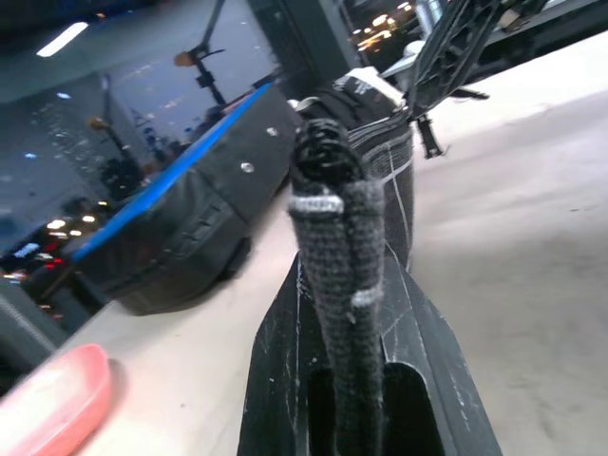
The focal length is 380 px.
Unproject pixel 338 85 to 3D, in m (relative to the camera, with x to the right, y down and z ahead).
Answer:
(0.065, -0.276, 0.705)

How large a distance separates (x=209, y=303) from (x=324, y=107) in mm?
452

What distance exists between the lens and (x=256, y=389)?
0.202ft

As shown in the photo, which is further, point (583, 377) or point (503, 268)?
point (503, 268)

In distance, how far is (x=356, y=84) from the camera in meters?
0.69

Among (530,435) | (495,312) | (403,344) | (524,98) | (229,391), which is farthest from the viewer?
(524,98)

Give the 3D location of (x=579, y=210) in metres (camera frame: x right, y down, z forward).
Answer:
(0.175, -0.014, 0.238)

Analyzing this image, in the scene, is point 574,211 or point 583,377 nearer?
point 583,377

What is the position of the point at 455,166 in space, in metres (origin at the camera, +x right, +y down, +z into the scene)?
(0.154, -0.066, 0.380)

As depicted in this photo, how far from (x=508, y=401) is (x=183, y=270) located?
0.34 meters

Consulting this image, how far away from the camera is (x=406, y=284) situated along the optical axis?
2.93 inches

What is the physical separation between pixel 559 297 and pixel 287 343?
0.605 feet

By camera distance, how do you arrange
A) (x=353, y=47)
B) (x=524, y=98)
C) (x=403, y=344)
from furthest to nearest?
(x=353, y=47) → (x=524, y=98) → (x=403, y=344)

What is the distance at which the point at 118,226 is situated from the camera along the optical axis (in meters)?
0.41

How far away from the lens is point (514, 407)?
158 mm

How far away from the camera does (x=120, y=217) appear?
0.45 meters

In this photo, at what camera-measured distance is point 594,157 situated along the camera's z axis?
0.28 m

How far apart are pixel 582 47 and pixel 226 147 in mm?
481

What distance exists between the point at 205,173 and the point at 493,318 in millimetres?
330

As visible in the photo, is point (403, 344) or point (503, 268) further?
point (503, 268)

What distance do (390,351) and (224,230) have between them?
1.246 feet

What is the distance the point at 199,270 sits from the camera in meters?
0.41

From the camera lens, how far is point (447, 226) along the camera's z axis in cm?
29.6
